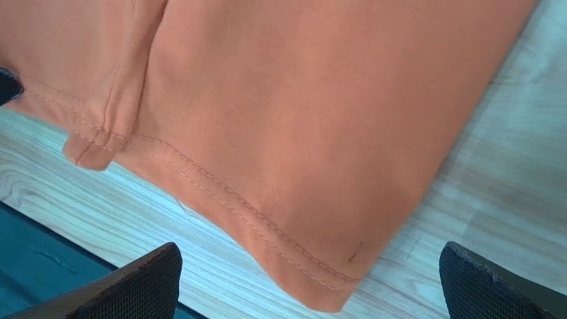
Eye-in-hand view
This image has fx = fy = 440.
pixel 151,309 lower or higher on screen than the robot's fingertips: Lower
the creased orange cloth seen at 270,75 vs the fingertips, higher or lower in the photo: Higher
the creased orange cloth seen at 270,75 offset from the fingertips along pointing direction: 5.6 centimeters
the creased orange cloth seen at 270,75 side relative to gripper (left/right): Left
